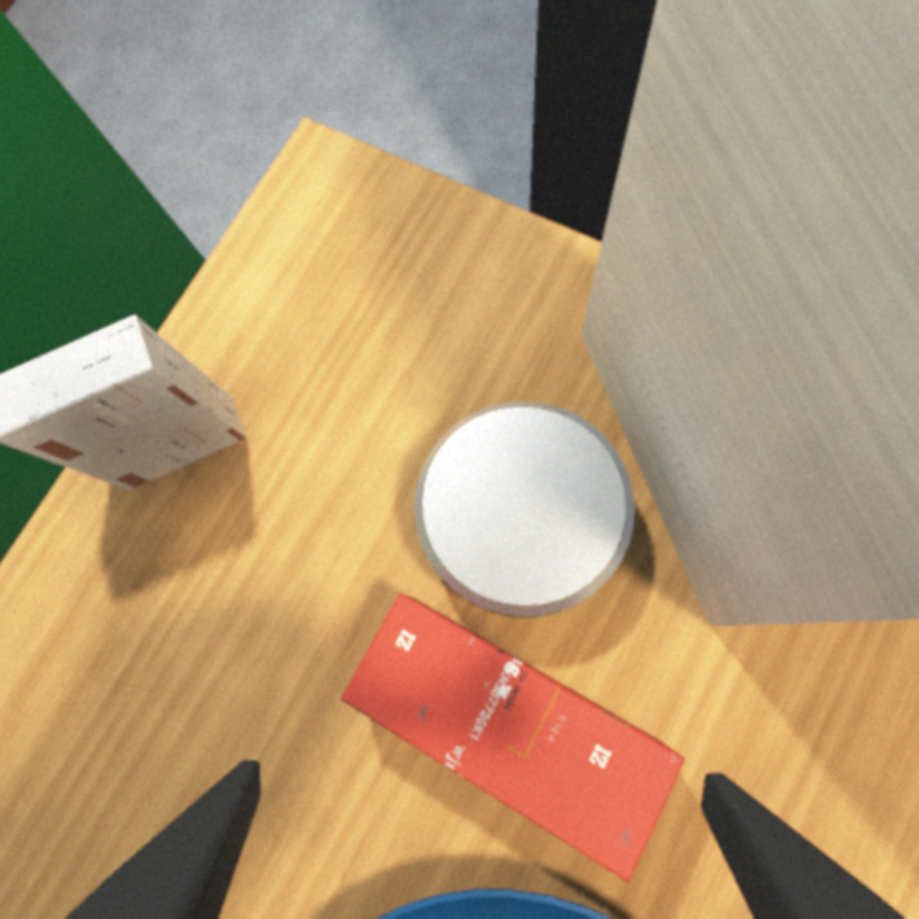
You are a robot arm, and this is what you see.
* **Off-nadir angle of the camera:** 15 degrees
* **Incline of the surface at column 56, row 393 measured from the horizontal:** 0 degrees
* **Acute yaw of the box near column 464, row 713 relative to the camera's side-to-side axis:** 29 degrees
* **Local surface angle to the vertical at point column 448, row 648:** 90 degrees
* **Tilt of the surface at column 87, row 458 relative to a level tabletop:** 90 degrees
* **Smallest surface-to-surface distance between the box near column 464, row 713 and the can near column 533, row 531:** 10 millimeters
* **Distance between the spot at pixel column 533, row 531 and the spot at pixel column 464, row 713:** 70 millimeters
